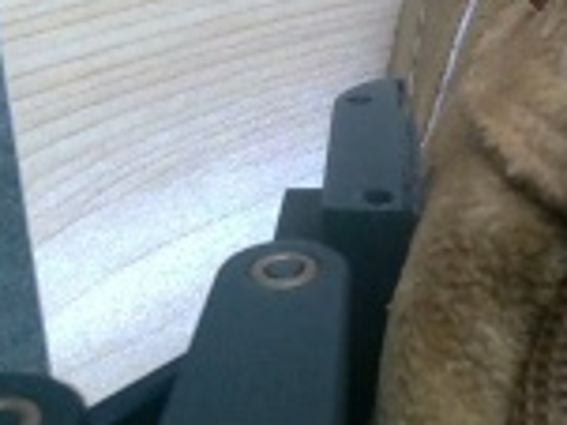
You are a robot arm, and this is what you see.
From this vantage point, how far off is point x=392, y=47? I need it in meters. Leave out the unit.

0.211

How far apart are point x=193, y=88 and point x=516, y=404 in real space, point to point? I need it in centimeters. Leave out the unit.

15.6

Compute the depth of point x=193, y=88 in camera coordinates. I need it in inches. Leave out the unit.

8.3

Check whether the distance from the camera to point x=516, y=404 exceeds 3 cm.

yes

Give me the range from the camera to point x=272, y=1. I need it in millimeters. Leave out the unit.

217

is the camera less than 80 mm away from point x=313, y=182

no

